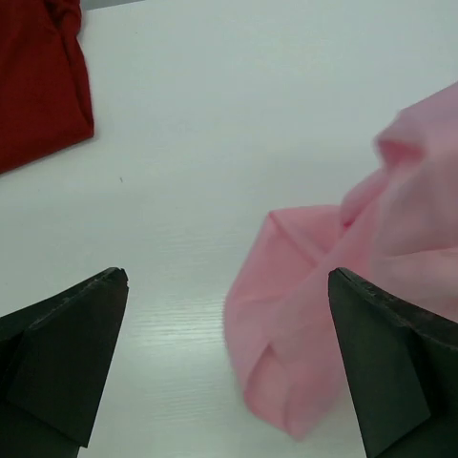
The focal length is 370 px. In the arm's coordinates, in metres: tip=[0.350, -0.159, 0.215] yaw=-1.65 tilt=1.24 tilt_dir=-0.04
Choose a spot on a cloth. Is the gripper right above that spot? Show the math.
Cloth: at (10, 93)
Where the gripper would land: (256, 327)
Offset right in the image: about -0.267 m
Offset up in the image: about 0.254 m
Image right, in the arm's axes = (cos(yaw), sin(yaw)) = (cos(-1.65), sin(-1.65)) = (-0.079, -0.997)
Image up, in the arm's axes = (-sin(yaw), cos(yaw)) = (0.997, -0.079)
Move = offset right * image right + offset up * image up = -0.267 * (-0.079, -0.997) + 0.254 * (0.997, -0.079) = (0.274, 0.246) m
Goal = tip + move = (0.350, -0.159) + (0.274, 0.246) = (0.624, 0.087) m
Length of the move = sqrt(0.274^2 + 0.246^2) = 0.368 m
Lined up (within 0.02 m)? 0.368 >= 0.02, so no
